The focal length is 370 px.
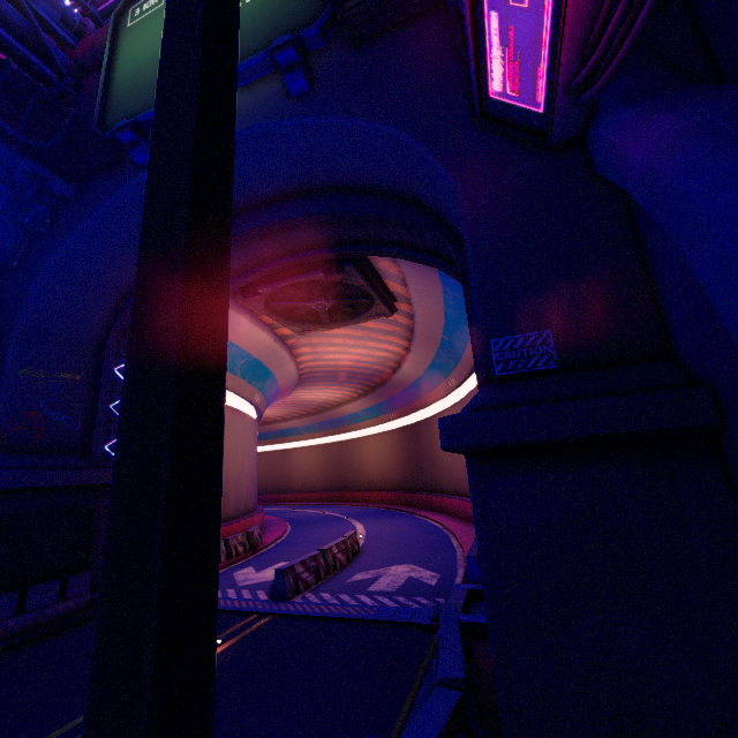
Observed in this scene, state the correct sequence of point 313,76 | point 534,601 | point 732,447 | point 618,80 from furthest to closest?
1. point 313,76
2. point 618,80
3. point 534,601
4. point 732,447

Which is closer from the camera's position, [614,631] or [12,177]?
[614,631]

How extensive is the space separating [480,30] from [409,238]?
623cm

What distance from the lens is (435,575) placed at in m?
12.2

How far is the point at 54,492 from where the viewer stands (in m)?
11.0

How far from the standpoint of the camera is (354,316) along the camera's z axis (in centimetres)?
1914

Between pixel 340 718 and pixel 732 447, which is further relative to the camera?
pixel 340 718

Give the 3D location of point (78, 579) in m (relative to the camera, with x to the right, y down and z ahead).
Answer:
(-8.36, 6.07, 10.64)

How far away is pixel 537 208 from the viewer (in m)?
6.18

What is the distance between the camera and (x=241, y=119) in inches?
374

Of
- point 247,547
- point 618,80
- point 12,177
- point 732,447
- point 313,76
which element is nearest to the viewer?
point 732,447

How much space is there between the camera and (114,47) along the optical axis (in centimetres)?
1147

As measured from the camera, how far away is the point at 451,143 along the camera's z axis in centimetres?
707

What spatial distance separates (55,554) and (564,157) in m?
16.1

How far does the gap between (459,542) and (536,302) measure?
46.3 ft

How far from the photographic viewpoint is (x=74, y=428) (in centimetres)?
1221

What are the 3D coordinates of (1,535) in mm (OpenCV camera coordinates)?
(-9160, 4156, 9203)

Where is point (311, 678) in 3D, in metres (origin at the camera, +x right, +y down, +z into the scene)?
(-1.01, 5.49, 6.54)

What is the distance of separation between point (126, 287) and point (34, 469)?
21.4 feet

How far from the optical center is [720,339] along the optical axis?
3.95 metres

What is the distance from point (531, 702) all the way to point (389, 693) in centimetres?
257

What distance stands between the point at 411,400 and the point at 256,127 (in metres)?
27.0
